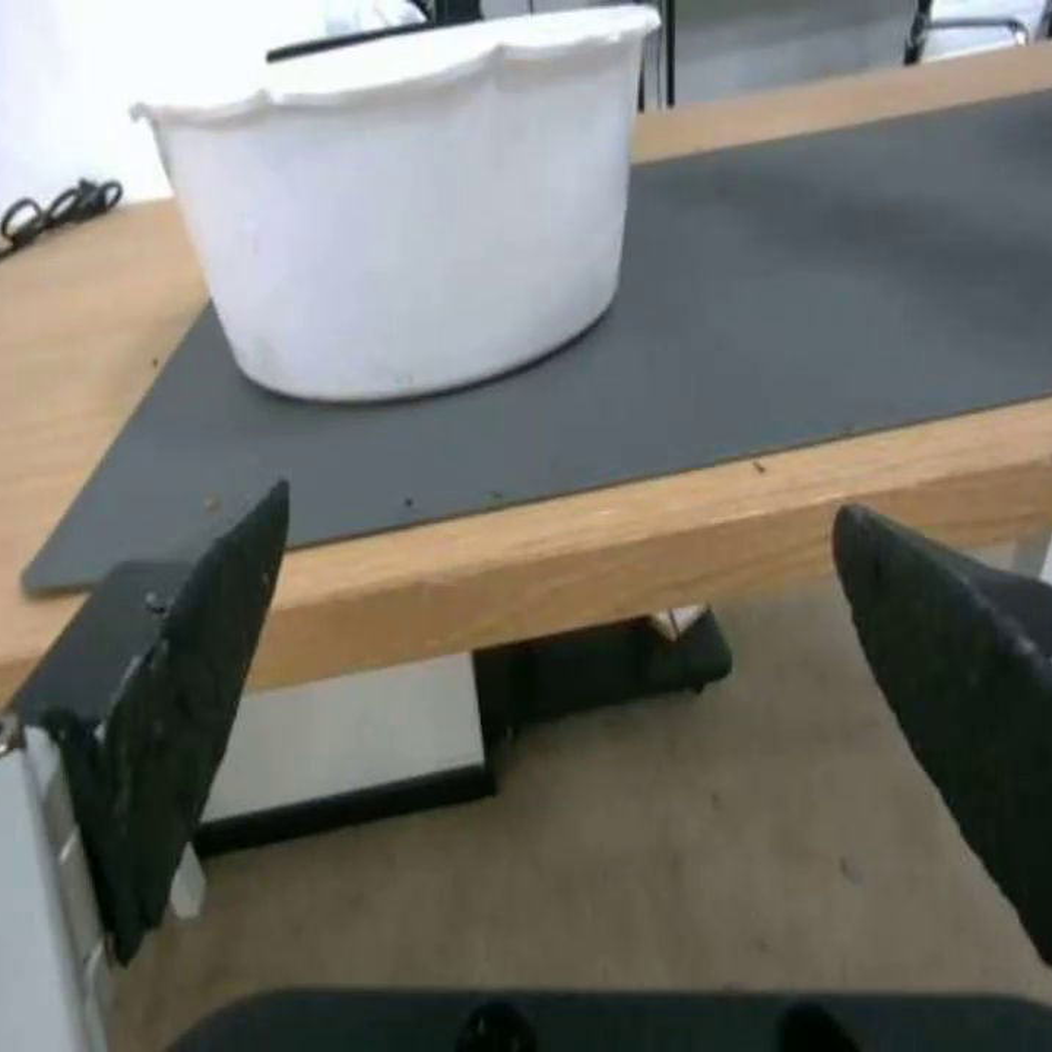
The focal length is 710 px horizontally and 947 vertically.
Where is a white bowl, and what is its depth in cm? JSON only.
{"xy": [403, 202], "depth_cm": 23.9}
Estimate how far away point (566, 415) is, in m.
0.26
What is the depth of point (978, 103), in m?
0.57
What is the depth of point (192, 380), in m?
0.33
